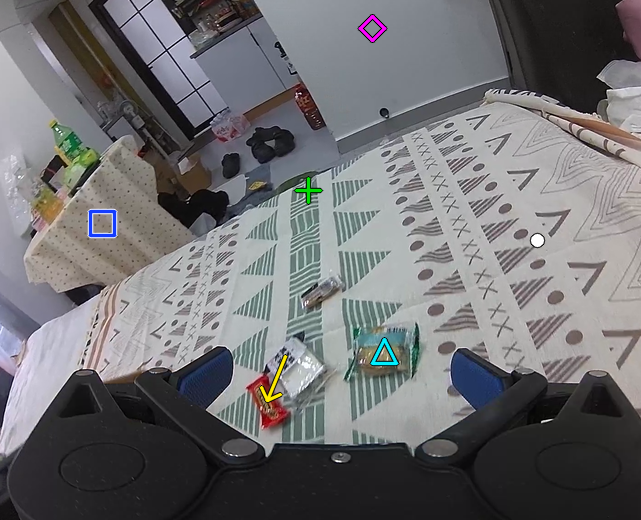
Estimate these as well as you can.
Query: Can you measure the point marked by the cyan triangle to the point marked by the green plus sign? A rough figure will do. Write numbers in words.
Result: thirty-six centimetres
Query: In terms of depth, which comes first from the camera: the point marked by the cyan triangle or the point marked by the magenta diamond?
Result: the point marked by the cyan triangle
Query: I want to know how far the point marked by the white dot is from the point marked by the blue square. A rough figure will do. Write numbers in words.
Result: one hundred one centimetres
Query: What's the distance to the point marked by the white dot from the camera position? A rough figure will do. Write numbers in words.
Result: thirty-one centimetres
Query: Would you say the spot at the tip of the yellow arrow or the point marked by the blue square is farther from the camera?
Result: the point marked by the blue square
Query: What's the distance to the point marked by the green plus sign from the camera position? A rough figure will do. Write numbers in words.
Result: fifty-nine centimetres
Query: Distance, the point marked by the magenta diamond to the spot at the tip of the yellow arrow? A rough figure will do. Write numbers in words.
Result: one hundred forty centimetres
